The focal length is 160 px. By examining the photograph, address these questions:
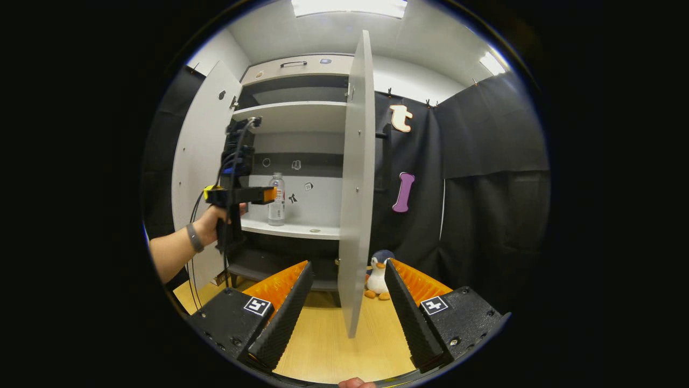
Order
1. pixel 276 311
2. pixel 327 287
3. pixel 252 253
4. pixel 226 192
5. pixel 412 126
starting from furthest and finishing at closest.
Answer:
1. pixel 412 126
2. pixel 252 253
3. pixel 327 287
4. pixel 226 192
5. pixel 276 311

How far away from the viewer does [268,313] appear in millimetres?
62

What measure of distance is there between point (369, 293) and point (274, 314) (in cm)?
59.0

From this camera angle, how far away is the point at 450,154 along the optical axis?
3.417ft

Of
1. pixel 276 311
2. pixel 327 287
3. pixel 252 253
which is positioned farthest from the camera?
pixel 252 253

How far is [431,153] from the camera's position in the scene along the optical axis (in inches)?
44.38

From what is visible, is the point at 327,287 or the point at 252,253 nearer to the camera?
the point at 327,287

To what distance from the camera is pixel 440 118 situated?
1.052 metres

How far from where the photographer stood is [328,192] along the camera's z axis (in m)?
0.730

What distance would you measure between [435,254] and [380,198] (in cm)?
74.7

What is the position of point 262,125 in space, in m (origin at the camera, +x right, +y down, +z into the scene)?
(-0.356, -0.402, 0.545)

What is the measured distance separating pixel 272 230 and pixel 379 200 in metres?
0.809

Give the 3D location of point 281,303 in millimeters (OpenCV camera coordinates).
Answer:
(-42, 72, 81)

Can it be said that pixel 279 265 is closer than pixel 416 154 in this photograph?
Yes

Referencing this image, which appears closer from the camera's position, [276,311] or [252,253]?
[276,311]

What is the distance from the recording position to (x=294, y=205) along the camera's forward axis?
0.726 meters

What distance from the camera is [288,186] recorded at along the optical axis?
2.339 ft

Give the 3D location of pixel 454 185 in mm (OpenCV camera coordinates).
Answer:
(853, -188, 1035)

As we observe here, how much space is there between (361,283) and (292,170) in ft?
2.084

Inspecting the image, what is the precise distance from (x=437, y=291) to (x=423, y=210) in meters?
1.214

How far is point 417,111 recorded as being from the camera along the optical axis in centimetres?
109.1

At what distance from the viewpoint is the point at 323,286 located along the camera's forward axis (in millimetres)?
472

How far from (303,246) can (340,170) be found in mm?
439
